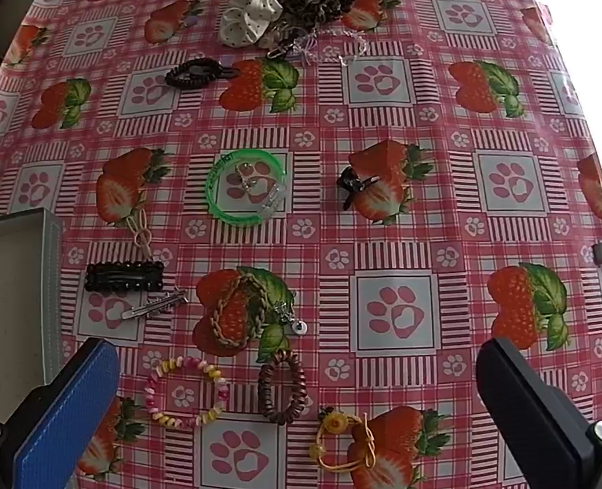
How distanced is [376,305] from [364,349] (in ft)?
0.13

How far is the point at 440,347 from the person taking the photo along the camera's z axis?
0.33 m

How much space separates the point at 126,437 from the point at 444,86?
470 mm

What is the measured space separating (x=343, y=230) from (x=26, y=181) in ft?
1.19

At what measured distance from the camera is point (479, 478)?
0.961ft

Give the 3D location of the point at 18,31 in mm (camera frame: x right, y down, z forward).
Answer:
(-433, -319, 480)

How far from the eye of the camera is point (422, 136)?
0.40 meters

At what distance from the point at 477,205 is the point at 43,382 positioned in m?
0.45

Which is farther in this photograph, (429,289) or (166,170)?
(166,170)

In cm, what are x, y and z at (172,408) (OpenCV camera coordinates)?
(-10.8, 14.0, 33.0)

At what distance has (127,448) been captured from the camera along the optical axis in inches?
12.57

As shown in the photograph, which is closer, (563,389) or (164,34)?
(563,389)

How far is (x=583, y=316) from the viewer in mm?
332

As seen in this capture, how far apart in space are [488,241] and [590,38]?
1465 mm

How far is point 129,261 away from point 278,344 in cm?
15.6

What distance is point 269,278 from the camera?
363 mm

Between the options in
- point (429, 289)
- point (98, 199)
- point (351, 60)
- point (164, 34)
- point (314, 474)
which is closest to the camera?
point (314, 474)

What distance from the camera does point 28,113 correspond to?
17.78 inches

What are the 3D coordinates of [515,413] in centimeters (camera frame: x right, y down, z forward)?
(5.2, 4.2, 8.8)

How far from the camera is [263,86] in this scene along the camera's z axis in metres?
0.43

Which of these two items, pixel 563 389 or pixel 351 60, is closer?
pixel 563 389

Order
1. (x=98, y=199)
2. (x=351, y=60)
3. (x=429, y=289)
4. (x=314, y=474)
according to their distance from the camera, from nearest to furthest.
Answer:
(x=314, y=474) → (x=429, y=289) → (x=98, y=199) → (x=351, y=60)

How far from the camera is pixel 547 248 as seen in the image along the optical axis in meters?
0.35
